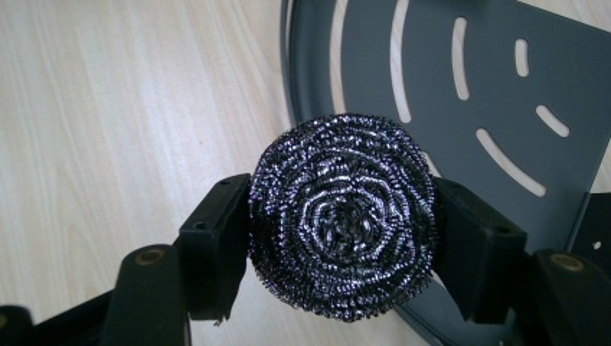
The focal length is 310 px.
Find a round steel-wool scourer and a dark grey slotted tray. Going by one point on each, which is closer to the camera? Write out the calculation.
Round steel-wool scourer: at (342, 201), depth: about 7.0 cm
Dark grey slotted tray: at (565, 84), depth: about 20.0 cm
Depths: 7.0 < 20.0
Answer: round steel-wool scourer
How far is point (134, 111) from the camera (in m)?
0.219
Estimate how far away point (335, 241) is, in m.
0.070
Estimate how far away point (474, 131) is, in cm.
20.2
